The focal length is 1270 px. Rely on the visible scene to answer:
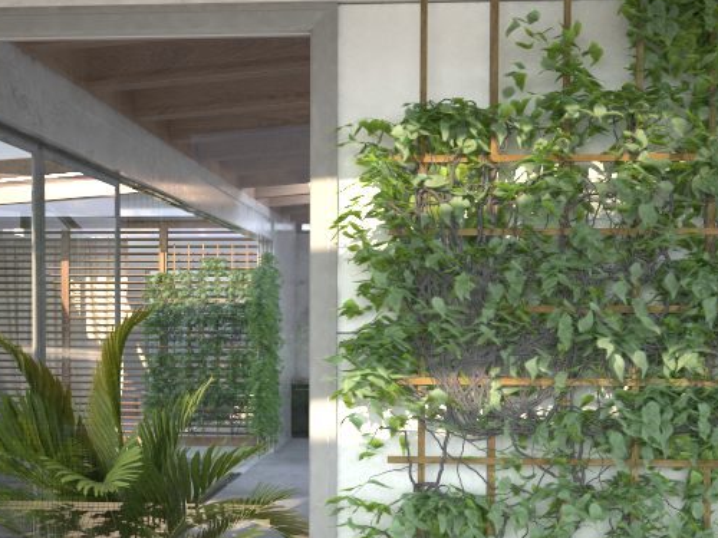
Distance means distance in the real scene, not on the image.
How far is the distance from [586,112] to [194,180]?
117cm

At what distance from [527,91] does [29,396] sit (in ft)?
5.74

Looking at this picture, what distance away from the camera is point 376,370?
3.54 metres

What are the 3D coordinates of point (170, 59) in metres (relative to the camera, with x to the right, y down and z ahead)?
(-0.57, -0.63, 3.86)

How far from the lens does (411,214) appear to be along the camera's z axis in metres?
3.65

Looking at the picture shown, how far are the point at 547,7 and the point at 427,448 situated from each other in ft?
4.36

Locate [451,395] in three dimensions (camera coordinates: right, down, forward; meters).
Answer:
(0.26, 0.36, 3.60)

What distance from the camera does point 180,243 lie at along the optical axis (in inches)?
151

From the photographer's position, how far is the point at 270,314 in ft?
12.5

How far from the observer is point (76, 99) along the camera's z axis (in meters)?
3.87

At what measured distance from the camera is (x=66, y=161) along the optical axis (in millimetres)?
3869

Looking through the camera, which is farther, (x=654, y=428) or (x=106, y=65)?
(x=106, y=65)

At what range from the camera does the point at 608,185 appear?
359cm

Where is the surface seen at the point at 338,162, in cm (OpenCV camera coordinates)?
(-6, -31, 380)

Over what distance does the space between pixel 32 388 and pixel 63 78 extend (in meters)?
0.94

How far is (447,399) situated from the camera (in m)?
3.49

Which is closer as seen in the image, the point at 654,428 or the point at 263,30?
the point at 654,428

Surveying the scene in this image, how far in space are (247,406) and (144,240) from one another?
59cm

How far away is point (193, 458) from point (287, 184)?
0.87 m

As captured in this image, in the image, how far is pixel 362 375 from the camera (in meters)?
3.60

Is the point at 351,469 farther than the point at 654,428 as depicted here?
Yes
